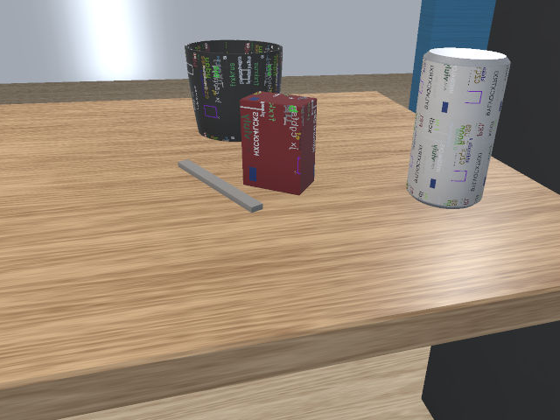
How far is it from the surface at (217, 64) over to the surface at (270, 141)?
About 15 centimeters
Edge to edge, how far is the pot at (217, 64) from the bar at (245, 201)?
About 8 centimeters
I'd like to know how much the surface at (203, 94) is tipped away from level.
About 85 deg
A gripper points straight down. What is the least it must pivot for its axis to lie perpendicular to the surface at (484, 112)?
About 90 deg
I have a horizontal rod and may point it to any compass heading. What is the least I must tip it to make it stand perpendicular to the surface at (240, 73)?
About 3 deg
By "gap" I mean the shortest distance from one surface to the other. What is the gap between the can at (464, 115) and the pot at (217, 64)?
About 19 centimeters
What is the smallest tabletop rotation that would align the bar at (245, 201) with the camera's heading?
About 38 deg
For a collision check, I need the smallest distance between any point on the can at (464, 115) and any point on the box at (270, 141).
About 8 centimeters
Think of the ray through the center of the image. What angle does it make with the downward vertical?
About 63 deg
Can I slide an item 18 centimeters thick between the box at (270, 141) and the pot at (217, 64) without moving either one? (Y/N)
N
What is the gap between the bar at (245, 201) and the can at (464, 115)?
About 13 centimeters
